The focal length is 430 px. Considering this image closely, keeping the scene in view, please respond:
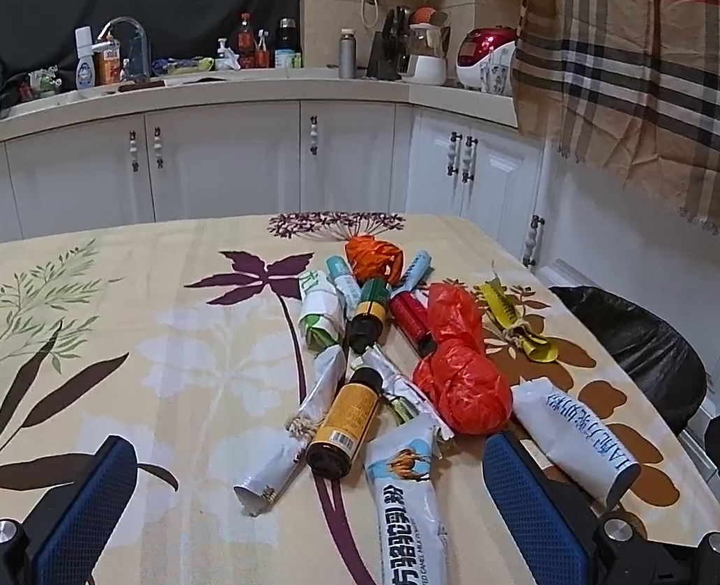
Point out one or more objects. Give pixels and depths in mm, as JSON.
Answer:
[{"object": "orange-labelled bottle", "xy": [348, 418], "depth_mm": 208}, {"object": "cluttered counter", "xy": [177, 84], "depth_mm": 1018}, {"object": "yellow wrapper", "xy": [515, 321], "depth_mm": 320}, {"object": "floral cloth", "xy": [24, 355], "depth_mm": 249}]

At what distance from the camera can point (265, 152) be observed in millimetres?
1158

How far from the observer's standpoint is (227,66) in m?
1.48

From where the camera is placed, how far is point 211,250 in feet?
1.41

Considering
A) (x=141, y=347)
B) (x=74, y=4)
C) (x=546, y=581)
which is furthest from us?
(x=74, y=4)

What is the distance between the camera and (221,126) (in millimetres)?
1079

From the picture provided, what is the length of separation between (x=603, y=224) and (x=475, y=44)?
2.631ft

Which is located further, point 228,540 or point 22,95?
point 22,95

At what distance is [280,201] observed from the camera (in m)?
1.25

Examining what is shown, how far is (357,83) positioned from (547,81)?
2.038 feet

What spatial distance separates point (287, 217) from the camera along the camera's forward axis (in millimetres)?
527

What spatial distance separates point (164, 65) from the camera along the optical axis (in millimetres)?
1361

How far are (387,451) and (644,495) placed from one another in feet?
0.53

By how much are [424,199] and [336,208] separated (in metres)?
0.27

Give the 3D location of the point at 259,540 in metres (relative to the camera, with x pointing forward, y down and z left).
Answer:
(0.163, 0.110, 0.042)

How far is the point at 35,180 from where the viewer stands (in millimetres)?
928

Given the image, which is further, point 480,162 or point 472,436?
point 480,162

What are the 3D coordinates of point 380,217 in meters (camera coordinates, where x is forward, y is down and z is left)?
(0.541, -0.095, -0.028)
